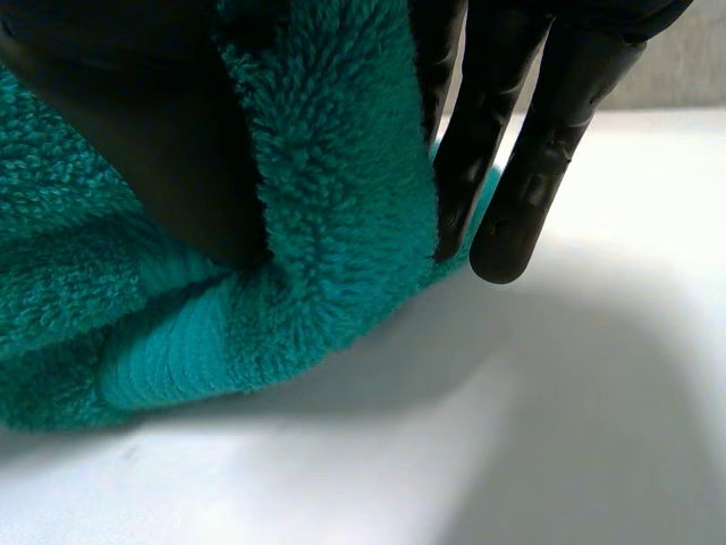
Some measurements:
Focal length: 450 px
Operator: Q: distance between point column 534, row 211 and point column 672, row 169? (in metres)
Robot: 0.215 m.
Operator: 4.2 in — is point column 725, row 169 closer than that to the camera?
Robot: Nope.
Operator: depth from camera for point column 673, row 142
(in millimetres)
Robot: 341 mm.
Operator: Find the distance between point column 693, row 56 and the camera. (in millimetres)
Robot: 478 mm.
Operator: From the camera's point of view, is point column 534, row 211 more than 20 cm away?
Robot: Nope.
